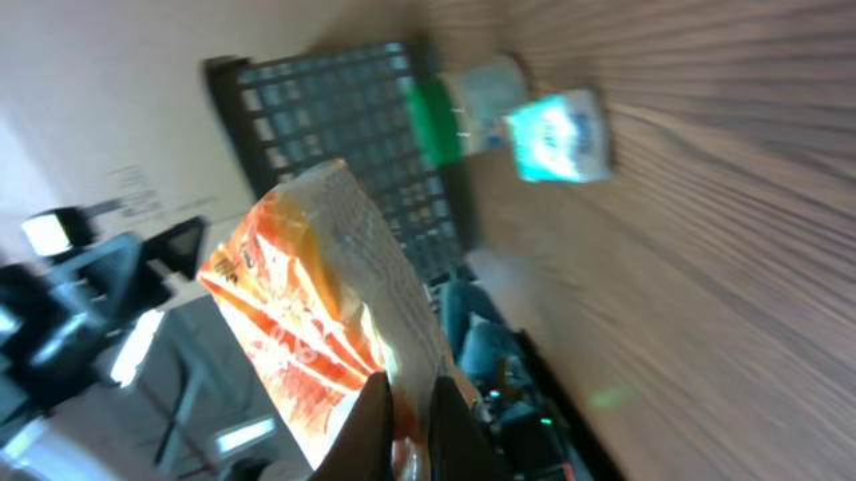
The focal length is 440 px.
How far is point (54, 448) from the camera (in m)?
0.433
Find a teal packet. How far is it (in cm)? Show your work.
Location: (557, 126)
Edge pixels: (549, 95), (568, 180)
Span in the image = sqrt((568 - 549)^2 + (180 - 95)^2) = 87 px
Physical span: about 4.9 cm
Distance from the camera = focal length * physical span / span in the image = 440 * 4.9 / 87 = 24.8 cm
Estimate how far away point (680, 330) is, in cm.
24.0
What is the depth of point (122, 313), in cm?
39.1
